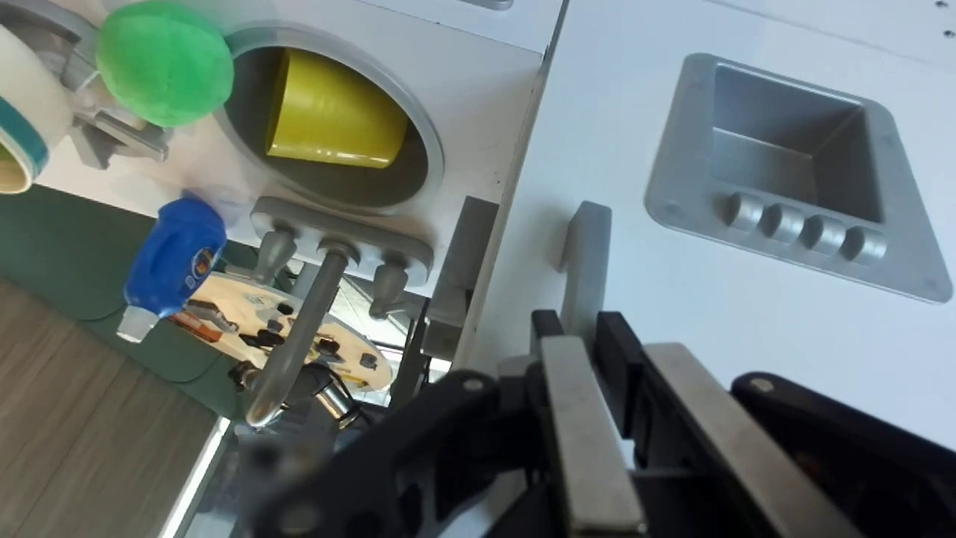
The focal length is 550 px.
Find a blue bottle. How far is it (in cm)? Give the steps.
Location: (175, 257)
Endpoints: (133, 342), (206, 201)
Apparent size = sqrt((206 - 133)^2 + (342 - 201)^2) = 159 px
True size: about 13.3 cm
Depth = focal length * true size / apparent size = 550 * 13.3 / 159 = 46.0 cm
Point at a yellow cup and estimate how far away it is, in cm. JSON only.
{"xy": [336, 112], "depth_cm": 34.8}
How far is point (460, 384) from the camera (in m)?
0.115
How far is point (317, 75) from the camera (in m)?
0.331
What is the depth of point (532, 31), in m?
0.282
